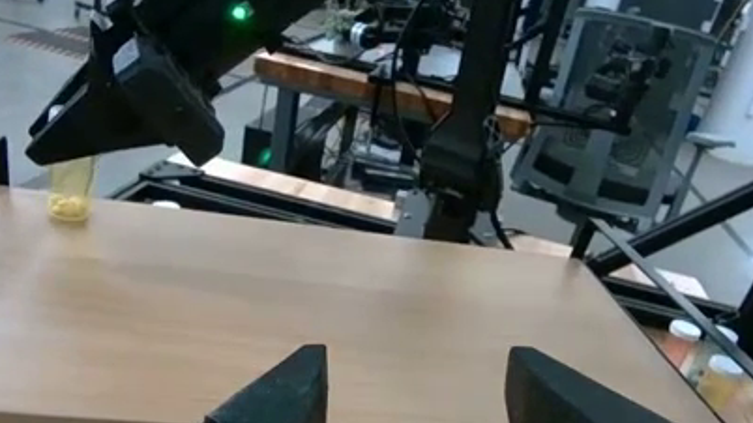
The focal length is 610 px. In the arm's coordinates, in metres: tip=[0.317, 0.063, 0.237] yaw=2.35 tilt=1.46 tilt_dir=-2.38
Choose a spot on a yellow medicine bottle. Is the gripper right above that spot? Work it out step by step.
Yellow medicine bottle: at (68, 201)
Where the gripper would land: below the image
Offset right in the image ≈ -0.175 m
Offset up in the image ≈ 0.237 m
Image right, in the arm's axes = (cos(yaw), sin(yaw)) = (cos(2.35), sin(2.35)) = (-0.703, 0.711)
Image up, in the arm's axes = (-sin(yaw), cos(yaw)) = (-0.711, -0.703)
Move = offset right * image right + offset up * image up = -0.175 * (-0.703, 0.711) + 0.237 * (-0.711, -0.703) = (-0.045, -0.291) m
Target = tip + move = (0.317, 0.063) + (-0.045, -0.291) = (0.272, -0.228) m
Length of the move = sqrt((-0.045)^2 + (-0.291)^2) = 0.294 m
Lined up (within 0.02 m)? 0.294 >= 0.02, so no
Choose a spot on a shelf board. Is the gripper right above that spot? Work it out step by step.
Shelf board: at (51, 276)
Where the gripper would land: below the image
Offset right in the image ≈ -0.157 m
Offset up in the image ≈ 0.177 m
Image right, in the arm's axes = (cos(yaw), sin(yaw)) = (cos(2.35), sin(2.35)) = (-0.703, 0.711)
Image up, in the arm's axes = (-sin(yaw), cos(yaw)) = (-0.711, -0.703)
Move = offset right * image right + offset up * image up = -0.157 * (-0.703, 0.711) + 0.177 * (-0.711, -0.703) = (-0.015, -0.236) m
Target = tip + move = (0.317, 0.063) + (-0.015, -0.236) = (0.302, -0.173) m
Length of the move = sqrt((-0.015)^2 + (-0.236)^2) = 0.236 m
Lined up (within 0.02 m)? 0.236 >= 0.02, so no
